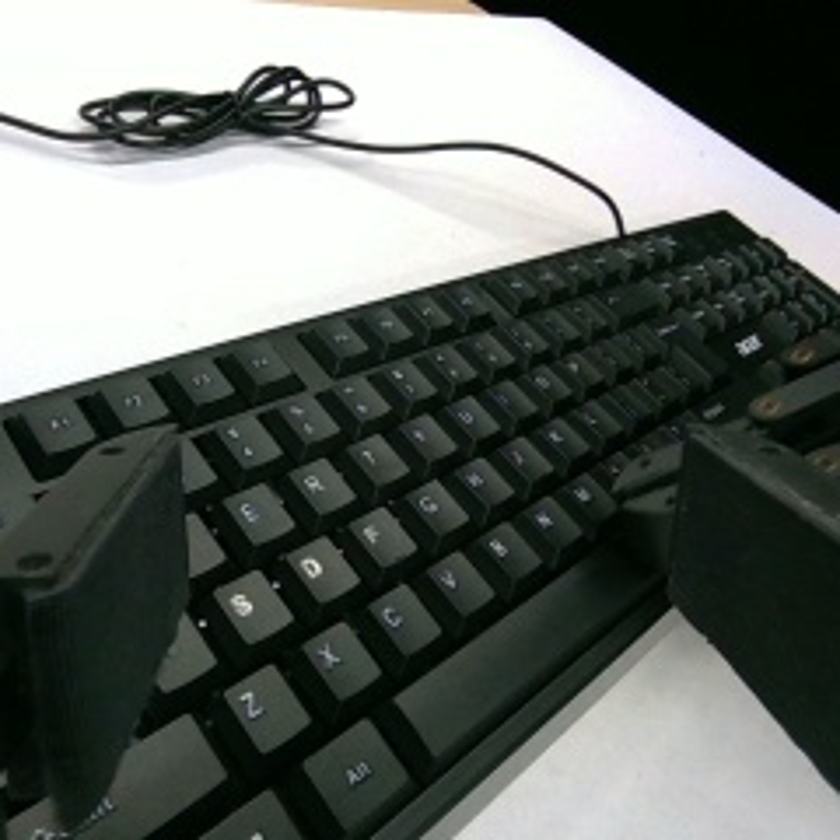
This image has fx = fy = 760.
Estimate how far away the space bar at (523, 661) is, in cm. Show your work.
Real span ≈ 1.7 cm
Endpoints: (493, 624), (543, 684)
Apparent span = √((543 - 493)² + (684 - 624)²) = 78 px
Distance from the camera = focal length · real span / apparent span = 760 · 1.7 / 78 = 16.6 cm
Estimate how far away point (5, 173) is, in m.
0.27
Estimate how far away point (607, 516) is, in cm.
21.3
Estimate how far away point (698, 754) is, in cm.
19.3
